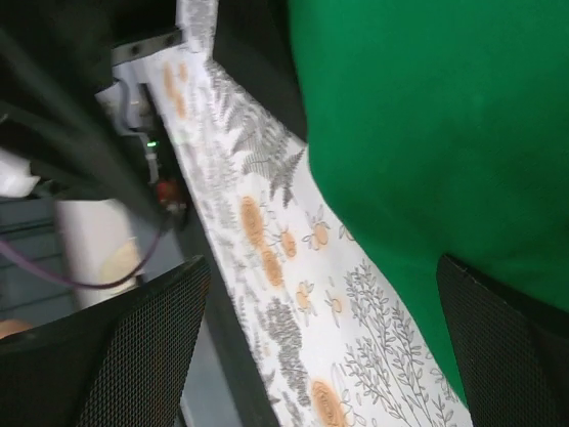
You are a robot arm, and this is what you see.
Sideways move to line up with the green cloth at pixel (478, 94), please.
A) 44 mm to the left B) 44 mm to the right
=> B
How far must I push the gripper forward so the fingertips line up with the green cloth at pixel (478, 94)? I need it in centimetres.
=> 1.7 cm
